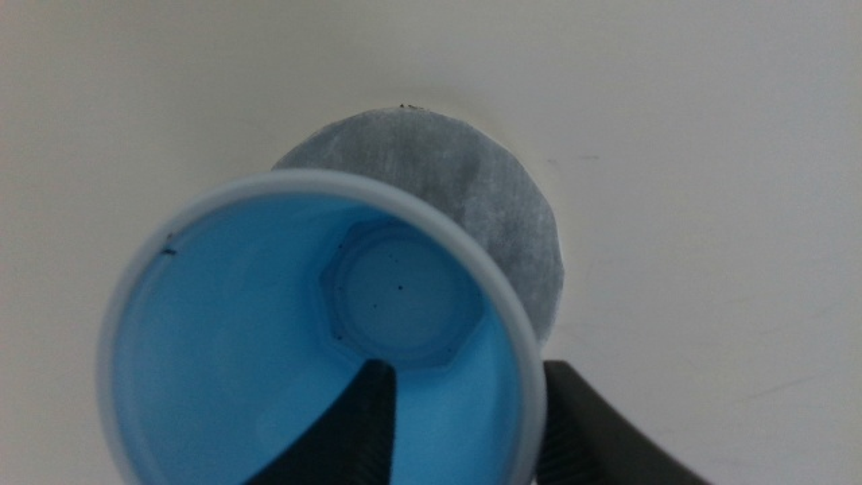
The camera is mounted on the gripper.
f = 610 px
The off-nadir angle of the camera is 10°.
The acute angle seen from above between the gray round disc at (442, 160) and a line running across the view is 32°.
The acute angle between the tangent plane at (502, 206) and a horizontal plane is 2°.
